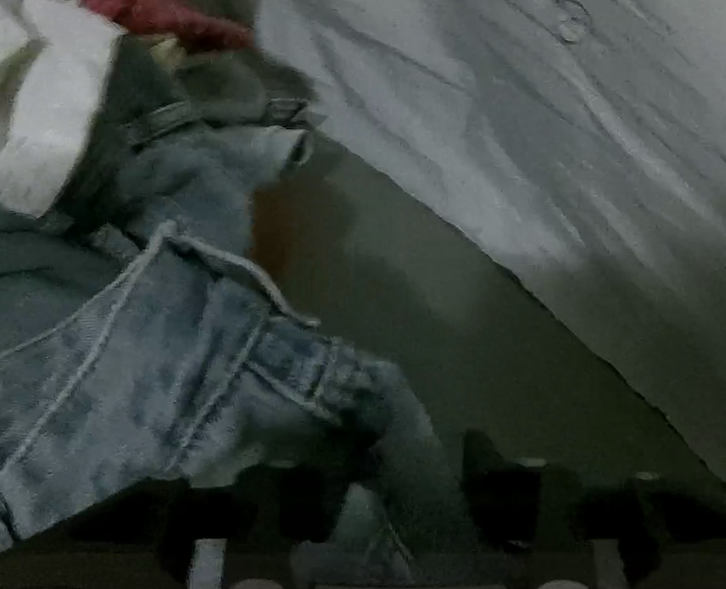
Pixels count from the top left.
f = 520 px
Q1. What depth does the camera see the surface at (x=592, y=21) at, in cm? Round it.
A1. The surface at (x=592, y=21) is at a depth of 23 cm.

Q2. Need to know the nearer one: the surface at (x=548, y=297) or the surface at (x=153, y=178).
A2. Between the surface at (x=153, y=178) and the surface at (x=548, y=297), the nearer to the camera turns out to be the surface at (x=153, y=178).

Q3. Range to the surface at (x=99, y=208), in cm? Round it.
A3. Relative to the camera, the surface at (x=99, y=208) sits at a depth of 21 cm.

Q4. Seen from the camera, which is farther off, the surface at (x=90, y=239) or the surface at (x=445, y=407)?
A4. When the surface at (x=90, y=239) and the surface at (x=445, y=407) are compared by camera distance, the farther is the surface at (x=445, y=407).

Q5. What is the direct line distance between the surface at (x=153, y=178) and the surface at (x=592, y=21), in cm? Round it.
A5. From the surface at (x=153, y=178) to the surface at (x=592, y=21) it is 24 cm.

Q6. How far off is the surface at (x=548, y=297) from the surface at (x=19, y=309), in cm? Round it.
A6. The vector from the surface at (x=19, y=309) to the surface at (x=548, y=297) has a length of 30 cm.

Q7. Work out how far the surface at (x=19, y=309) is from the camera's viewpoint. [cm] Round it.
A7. The distance from the camera to the surface at (x=19, y=309) is 18 cm.

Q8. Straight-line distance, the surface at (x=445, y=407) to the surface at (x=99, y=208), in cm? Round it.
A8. The segment joining the surface at (x=445, y=407) and the surface at (x=99, y=208) has a length of 20 cm.

